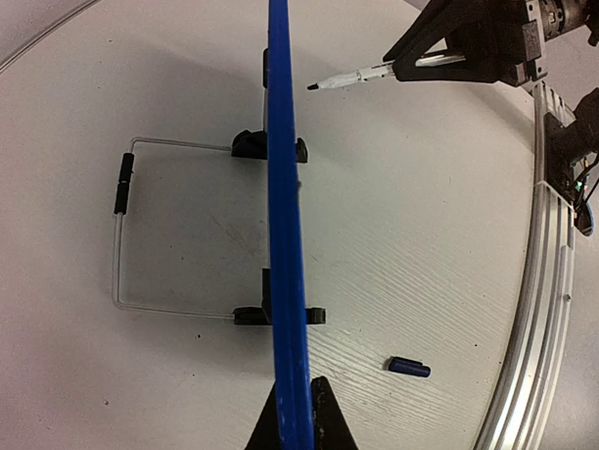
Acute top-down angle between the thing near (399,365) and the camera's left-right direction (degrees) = 15 deg
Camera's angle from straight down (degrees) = 25 deg
